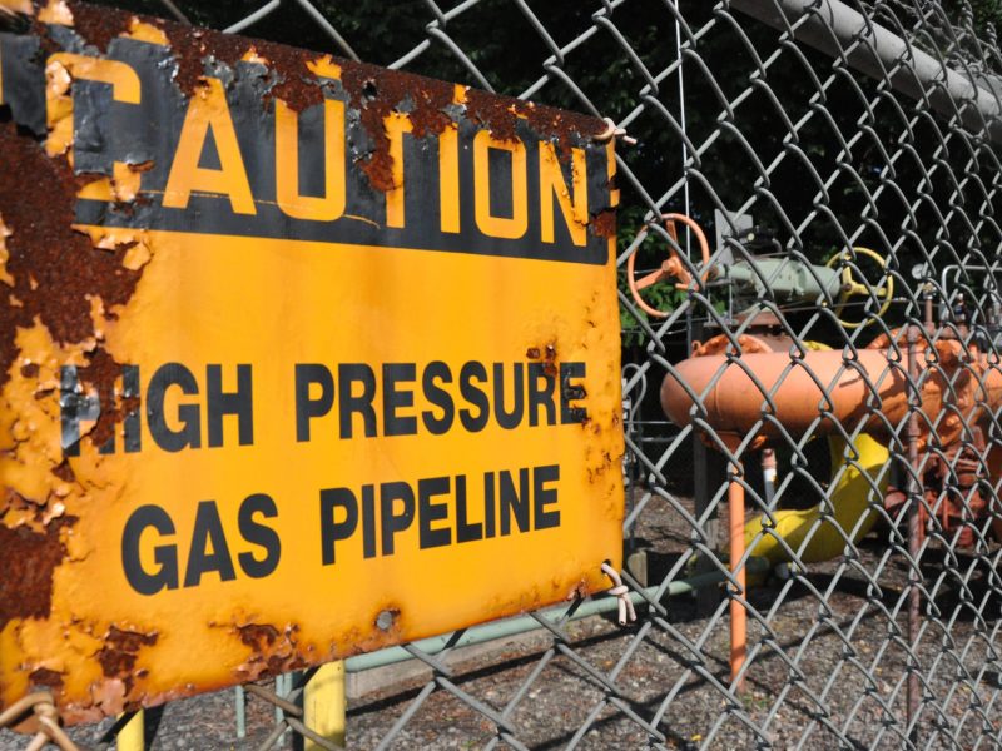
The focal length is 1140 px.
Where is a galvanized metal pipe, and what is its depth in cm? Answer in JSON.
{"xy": [532, 622], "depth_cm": 349.7}
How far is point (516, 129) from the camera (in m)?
2.09
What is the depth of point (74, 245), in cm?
183.2
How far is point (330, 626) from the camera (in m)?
1.94
